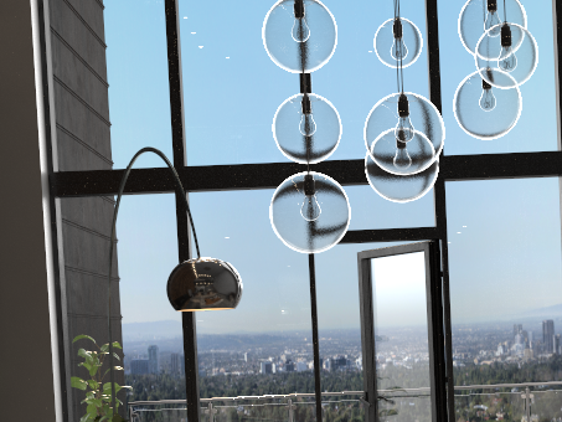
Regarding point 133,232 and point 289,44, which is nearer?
point 289,44

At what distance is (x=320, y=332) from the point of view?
2458 centimetres

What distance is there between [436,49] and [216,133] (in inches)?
61.4

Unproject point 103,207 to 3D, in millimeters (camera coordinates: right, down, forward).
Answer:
(-1173, -4, 7491)

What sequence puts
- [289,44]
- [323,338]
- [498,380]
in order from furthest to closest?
[323,338] → [498,380] → [289,44]

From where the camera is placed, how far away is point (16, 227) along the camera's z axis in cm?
724

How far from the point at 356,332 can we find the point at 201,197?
1734 centimetres

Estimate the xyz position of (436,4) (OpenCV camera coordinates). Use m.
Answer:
(1.03, -1.34, 7.39)

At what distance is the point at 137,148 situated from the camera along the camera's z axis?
7524mm

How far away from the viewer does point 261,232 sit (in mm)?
7403

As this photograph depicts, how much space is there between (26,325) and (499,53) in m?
4.71

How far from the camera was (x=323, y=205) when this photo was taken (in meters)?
3.17

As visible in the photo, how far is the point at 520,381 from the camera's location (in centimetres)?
717

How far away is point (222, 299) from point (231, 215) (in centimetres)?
290

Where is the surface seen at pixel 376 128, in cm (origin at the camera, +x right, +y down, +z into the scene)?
(28, -23, 321)

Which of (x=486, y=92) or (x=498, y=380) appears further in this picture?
(x=498, y=380)

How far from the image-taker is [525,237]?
7.29m

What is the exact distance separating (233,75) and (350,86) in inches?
30.7

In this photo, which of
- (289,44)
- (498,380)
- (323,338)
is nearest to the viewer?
(289,44)

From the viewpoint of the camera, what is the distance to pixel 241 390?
23.9ft

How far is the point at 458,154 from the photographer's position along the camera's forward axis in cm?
738

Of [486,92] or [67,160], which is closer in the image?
[486,92]

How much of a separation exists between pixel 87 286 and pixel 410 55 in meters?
4.14
